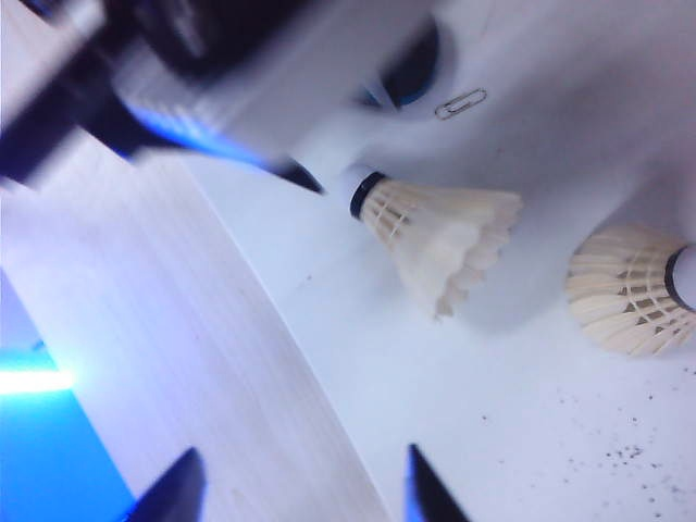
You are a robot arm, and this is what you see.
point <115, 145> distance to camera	14 centimetres
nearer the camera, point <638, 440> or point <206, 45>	point <206, 45>
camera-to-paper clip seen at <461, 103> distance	27 centimetres
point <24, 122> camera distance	14 centimetres
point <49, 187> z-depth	35 centimetres
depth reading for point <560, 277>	25 centimetres
